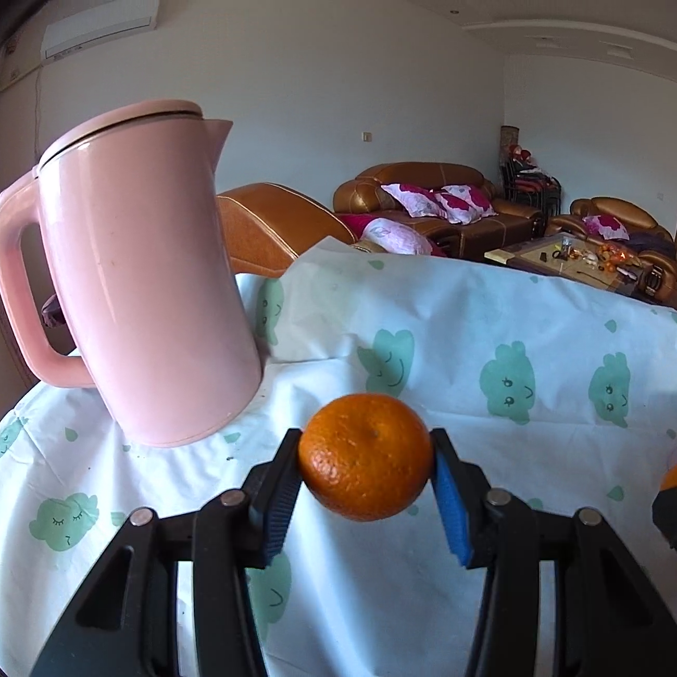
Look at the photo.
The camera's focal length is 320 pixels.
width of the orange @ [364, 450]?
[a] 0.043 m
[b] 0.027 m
[a] 0.043 m

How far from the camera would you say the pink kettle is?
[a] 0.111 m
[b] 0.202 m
[a] 0.111 m

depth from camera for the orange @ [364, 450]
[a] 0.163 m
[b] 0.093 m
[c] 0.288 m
[b] 0.093 m

